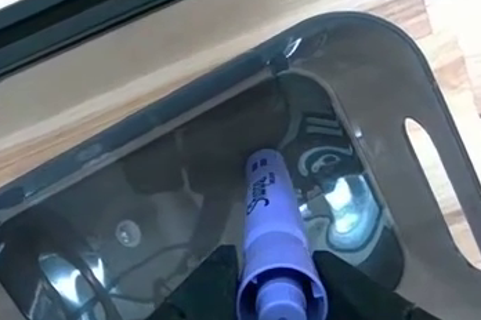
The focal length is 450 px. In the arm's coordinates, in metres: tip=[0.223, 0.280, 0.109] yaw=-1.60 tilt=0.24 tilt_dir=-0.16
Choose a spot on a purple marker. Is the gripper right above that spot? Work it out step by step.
Purple marker: at (281, 297)
Where the gripper would land: (281, 268)
Offset right in the picture ~ -0.003 m
Offset up in the picture ~ 0.003 m
Picture right, in the arm's axes = (cos(yaw), sin(yaw)) = (cos(-1.60), sin(-1.60)) = (-0.029, -1.000)
Picture up, in the arm's axes = (-sin(yaw), cos(yaw)) = (1.000, -0.029)
Move = offset right * picture right + offset up * picture up = -0.003 * (-0.029, -1.000) + 0.003 * (1.000, -0.029) = (0.003, 0.003) m
Target = tip + move = (0.223, 0.280) + (0.003, 0.003) = (0.226, 0.283) m
Length of the move = sqrt(0.003**2 + 0.003**2) = 0.004 m
Lined up (within 0.02 m)? 0.004 < 0.02, so yes
